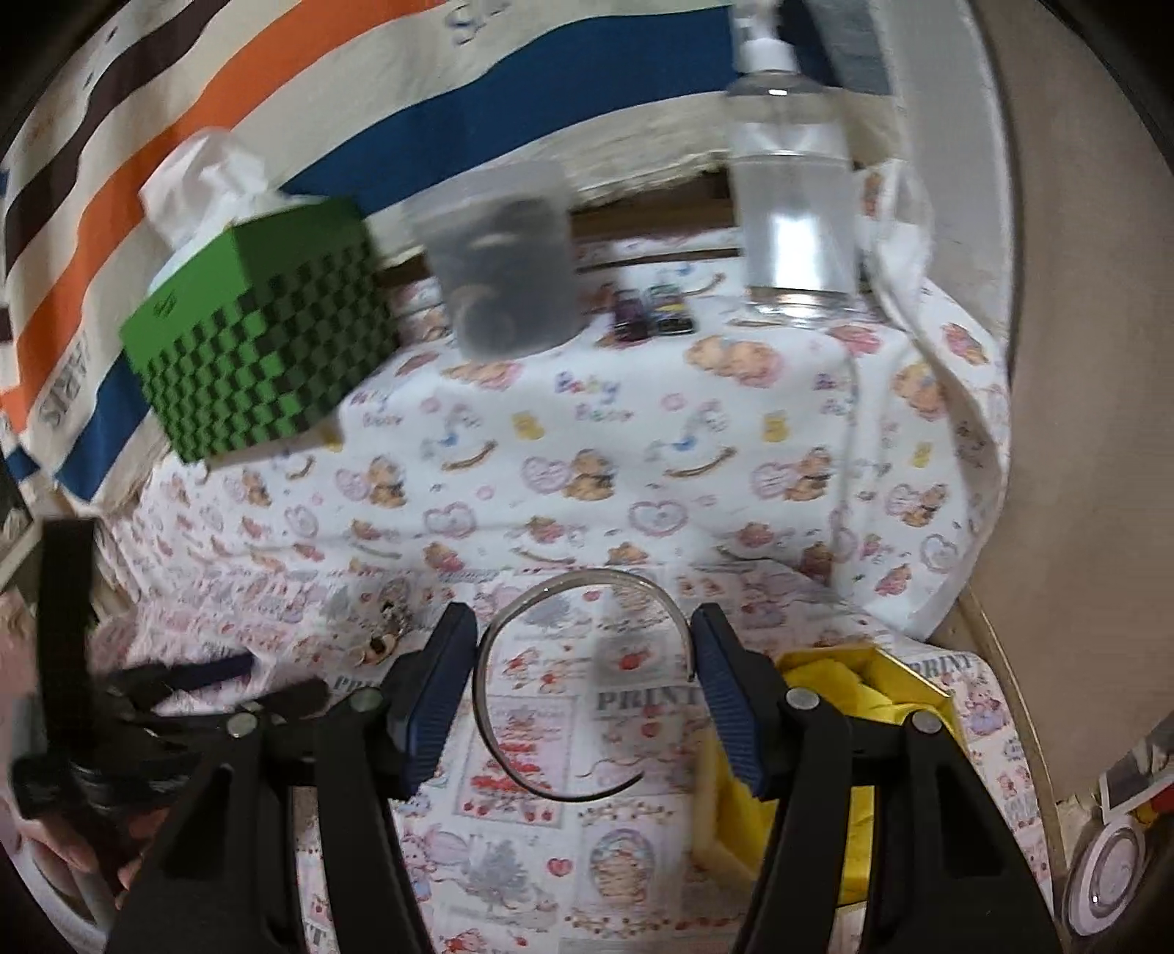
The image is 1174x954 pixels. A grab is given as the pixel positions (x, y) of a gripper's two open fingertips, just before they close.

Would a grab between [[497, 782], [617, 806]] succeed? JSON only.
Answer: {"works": true}

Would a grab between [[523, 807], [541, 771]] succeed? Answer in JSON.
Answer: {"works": true}

